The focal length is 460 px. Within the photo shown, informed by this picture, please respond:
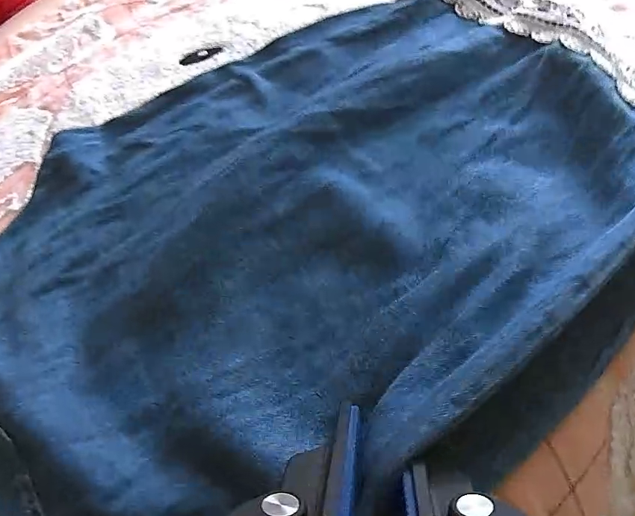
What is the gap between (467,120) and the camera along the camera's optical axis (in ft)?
0.605

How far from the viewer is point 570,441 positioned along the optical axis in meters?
0.123

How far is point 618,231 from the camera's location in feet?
0.408

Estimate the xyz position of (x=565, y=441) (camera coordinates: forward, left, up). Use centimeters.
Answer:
(12.2, -7.8, -5.7)

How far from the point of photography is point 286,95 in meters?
0.208

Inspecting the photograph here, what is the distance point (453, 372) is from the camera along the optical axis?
11.5cm

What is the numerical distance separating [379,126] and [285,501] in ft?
0.493

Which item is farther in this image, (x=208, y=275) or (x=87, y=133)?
(x=87, y=133)

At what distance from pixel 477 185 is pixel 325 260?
0.063m

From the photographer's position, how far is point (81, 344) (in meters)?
0.144

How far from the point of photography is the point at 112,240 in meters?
0.170

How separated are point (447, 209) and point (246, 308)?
0.077 meters

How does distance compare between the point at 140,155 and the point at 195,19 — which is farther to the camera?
the point at 195,19

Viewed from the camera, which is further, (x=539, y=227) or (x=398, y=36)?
(x=398, y=36)

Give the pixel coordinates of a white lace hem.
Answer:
(587, 32)

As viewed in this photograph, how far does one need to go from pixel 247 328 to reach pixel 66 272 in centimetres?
8.2

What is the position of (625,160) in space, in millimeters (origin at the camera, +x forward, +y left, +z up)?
(153, -122, 43)

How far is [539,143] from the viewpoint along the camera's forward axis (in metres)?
0.171
